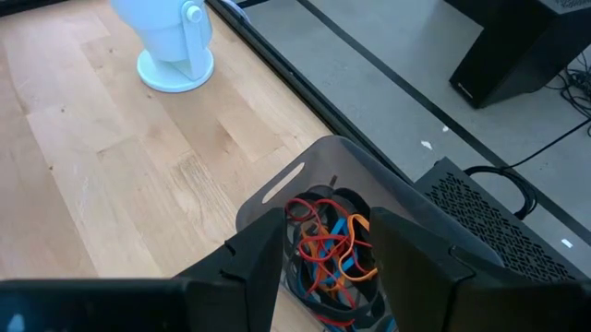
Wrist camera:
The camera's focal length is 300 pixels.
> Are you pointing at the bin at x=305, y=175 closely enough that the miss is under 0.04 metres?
No.
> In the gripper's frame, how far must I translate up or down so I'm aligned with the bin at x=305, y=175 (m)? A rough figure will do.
It's 0.06 metres down.
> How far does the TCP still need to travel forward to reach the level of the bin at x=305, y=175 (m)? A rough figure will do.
It's 0.19 metres.
